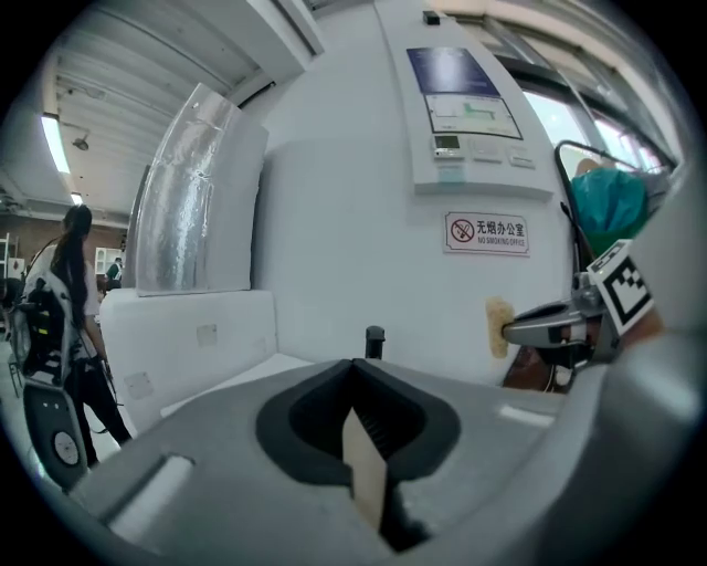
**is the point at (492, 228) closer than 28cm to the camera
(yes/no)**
no

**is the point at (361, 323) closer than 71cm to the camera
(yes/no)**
yes

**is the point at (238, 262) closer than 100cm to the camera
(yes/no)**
yes

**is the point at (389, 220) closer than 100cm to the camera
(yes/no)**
yes

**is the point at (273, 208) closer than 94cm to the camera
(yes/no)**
yes

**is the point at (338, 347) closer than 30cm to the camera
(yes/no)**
no

